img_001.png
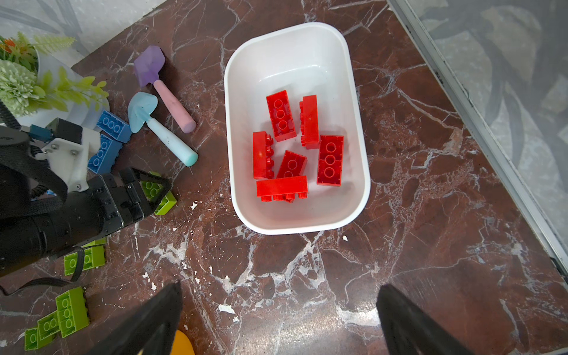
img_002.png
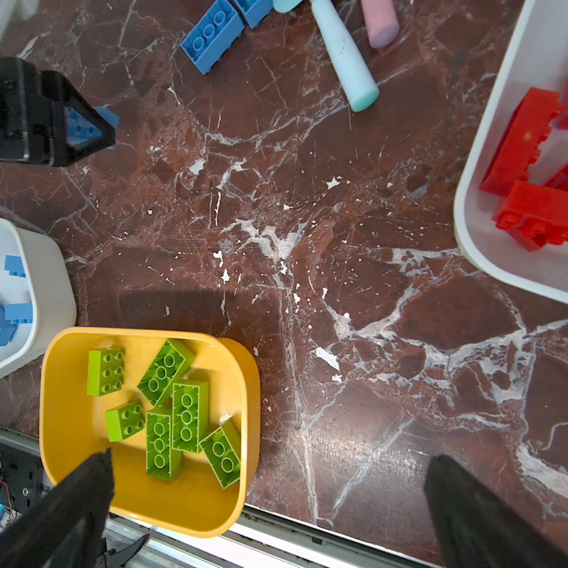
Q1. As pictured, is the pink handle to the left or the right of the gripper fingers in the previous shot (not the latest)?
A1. left

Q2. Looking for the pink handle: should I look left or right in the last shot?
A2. right

